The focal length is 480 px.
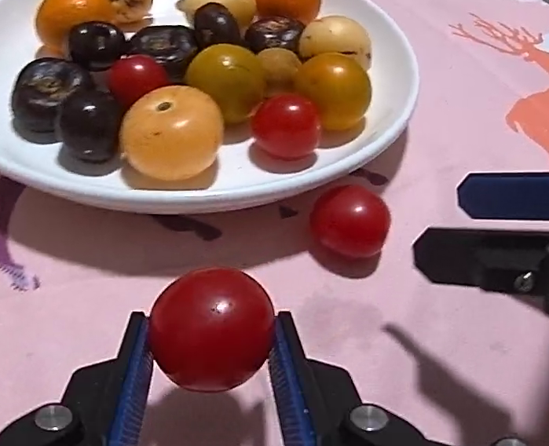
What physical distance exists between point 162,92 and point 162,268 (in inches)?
2.87

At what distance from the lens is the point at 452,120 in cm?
26.8

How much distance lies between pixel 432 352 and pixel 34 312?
14.8cm

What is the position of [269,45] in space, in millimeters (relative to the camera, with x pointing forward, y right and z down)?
(250, -1, -96)

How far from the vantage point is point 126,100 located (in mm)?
204

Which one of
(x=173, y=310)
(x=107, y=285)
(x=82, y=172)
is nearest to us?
(x=173, y=310)

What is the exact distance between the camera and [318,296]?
18.1cm

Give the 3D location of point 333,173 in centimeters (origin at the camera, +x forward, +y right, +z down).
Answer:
(17.8, 2.2, -1.8)

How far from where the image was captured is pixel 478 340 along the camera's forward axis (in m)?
0.17

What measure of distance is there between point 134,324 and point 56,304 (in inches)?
2.87

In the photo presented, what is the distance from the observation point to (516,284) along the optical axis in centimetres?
11.9

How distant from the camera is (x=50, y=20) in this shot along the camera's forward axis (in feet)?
0.75

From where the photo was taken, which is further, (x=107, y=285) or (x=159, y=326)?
(x=107, y=285)

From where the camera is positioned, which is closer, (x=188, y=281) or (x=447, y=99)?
(x=188, y=281)

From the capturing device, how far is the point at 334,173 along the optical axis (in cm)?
17.8

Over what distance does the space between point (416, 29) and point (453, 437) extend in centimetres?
30.2

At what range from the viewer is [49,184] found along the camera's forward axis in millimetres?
156

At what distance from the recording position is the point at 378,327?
0.17 meters

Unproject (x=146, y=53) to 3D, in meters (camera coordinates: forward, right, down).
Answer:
(0.229, -0.064, -0.086)

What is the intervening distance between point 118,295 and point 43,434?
0.339 ft

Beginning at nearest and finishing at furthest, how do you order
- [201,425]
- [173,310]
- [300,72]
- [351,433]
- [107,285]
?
1. [351,433]
2. [173,310]
3. [201,425]
4. [107,285]
5. [300,72]

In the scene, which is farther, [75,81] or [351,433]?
[75,81]

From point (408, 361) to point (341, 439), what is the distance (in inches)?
3.81
